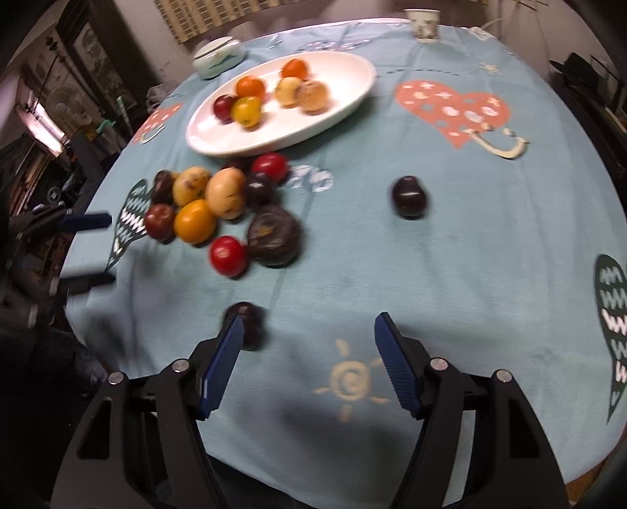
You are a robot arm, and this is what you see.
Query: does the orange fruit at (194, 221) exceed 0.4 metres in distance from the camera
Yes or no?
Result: No
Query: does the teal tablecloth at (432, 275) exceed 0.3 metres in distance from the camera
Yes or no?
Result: No
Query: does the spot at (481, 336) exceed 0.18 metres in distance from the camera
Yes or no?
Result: No
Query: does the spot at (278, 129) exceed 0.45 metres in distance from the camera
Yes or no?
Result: No
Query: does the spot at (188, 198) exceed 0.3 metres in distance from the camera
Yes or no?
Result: No
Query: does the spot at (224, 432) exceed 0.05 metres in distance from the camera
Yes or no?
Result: Yes
